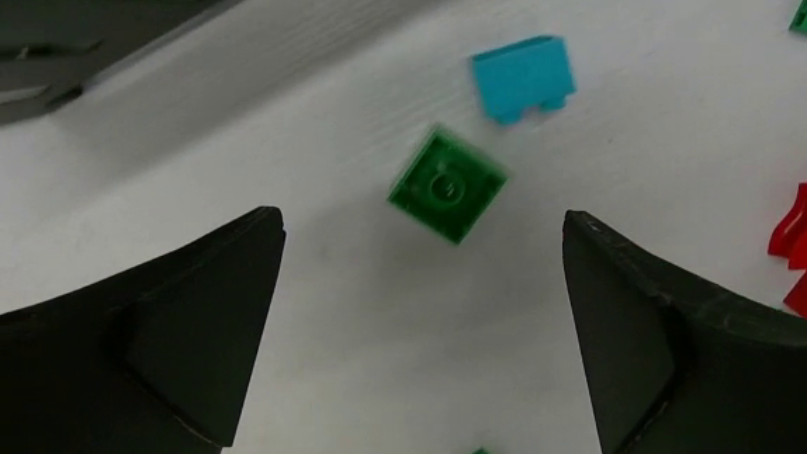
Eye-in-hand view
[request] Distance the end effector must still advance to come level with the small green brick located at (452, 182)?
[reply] 40 mm.
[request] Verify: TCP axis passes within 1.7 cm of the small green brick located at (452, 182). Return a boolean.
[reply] False
